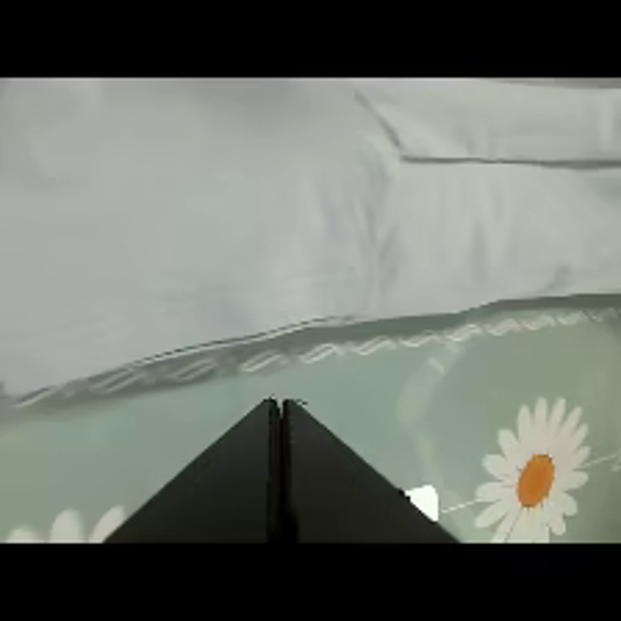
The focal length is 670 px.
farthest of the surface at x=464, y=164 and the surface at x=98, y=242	the surface at x=464, y=164
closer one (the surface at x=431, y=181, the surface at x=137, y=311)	the surface at x=137, y=311
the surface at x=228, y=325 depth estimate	0.315 meters
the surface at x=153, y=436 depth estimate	0.304 meters
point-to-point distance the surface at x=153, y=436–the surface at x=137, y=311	0.059 meters
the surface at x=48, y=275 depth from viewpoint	0.267 meters
